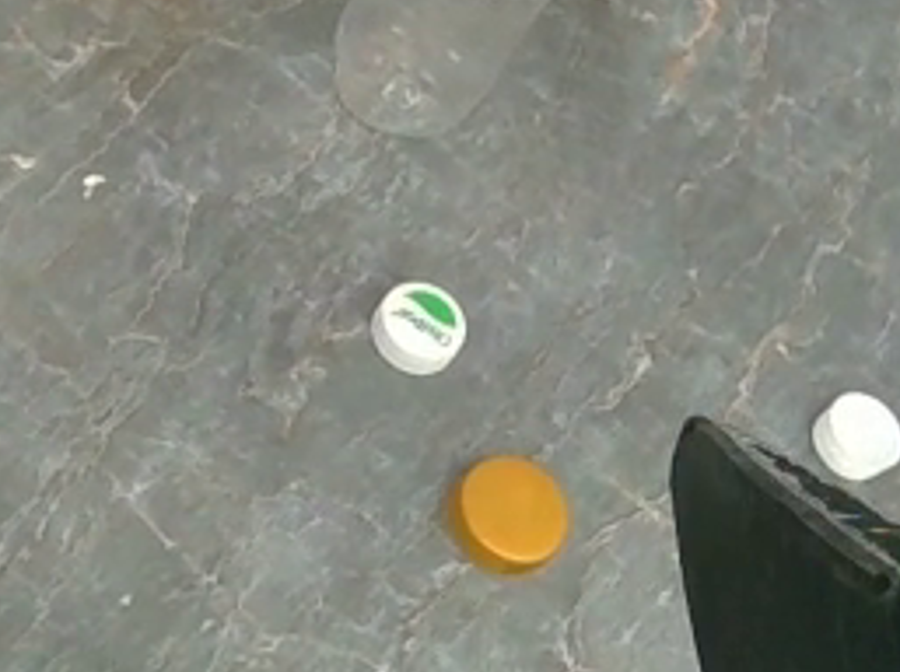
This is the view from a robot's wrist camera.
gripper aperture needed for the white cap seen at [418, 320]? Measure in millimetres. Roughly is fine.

32 millimetres

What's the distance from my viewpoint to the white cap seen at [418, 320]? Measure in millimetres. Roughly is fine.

489 millimetres

